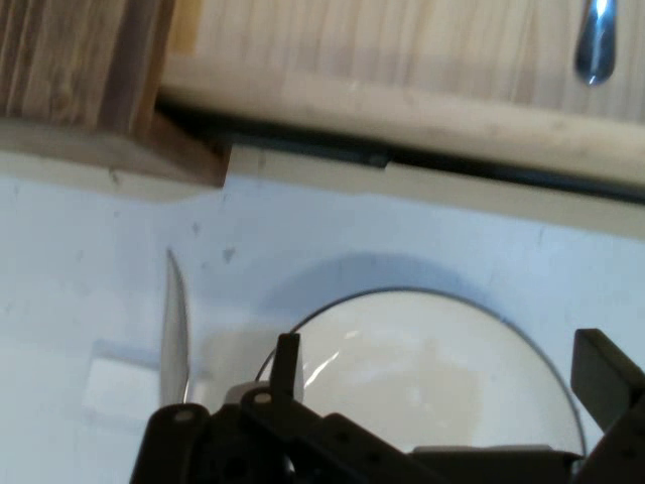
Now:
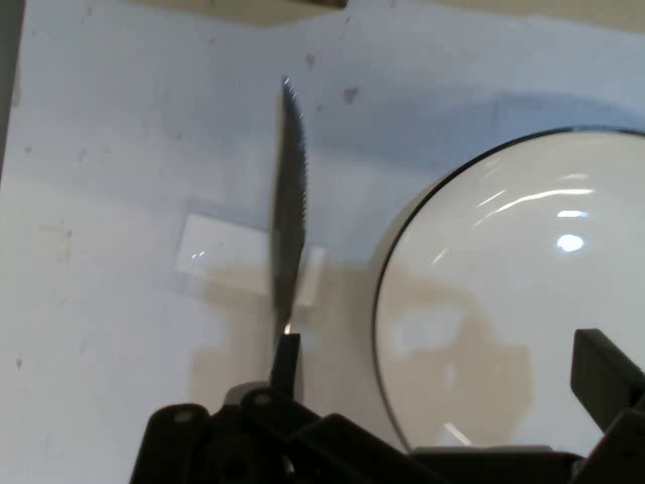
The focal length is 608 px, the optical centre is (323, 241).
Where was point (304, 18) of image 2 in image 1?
[191, 196]
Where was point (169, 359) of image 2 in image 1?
[79, 481]
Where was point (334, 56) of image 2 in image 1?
[214, 226]
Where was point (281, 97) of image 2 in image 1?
[173, 257]
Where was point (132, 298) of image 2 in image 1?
[48, 429]
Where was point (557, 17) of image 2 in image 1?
[383, 197]
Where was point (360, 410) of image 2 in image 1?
out of view
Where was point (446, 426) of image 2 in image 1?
out of view
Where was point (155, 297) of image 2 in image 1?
[67, 428]
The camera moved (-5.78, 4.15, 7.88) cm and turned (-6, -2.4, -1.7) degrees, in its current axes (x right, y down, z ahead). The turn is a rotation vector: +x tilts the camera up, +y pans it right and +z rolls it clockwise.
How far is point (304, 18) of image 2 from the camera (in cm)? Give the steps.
Same point in image 1: (191, 196)
Lens distortion: small
With the camera's turn undone = (191, 196) rotated by (6, 2.4, 1.7) degrees = (218, 128)
Shift in y = 128 - 18 = 110 px
Pixels from centre = 128 - 241 = -113 px
Depth = (focal length * move down - pixels from centre * move ahead) / shift = (608 * 4.15 - (-113) * 7.88) / 110 = (2523.2 - (-890.44)) / 110 = 3413.64 / 110 = 31.0 cm
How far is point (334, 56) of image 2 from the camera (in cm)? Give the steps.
Same point in image 1: (214, 226)
Lens distortion: small
With the camera's turn undone = (214, 226) rotated by (6, 2.4, 1.7) degrees = (241, 159)
Shift in y = 159 - 56 = 103 px
Pixels from centre = 159 - 241 = -82 px
Depth = (focal length * move down - pixels from centre * move ahead) / shift = (608 * 4.15 - (-82) * 7.88) / 103 = (2523.2 - (-646.16)) / 103 = 3169.36 / 103 = 30.8 cm
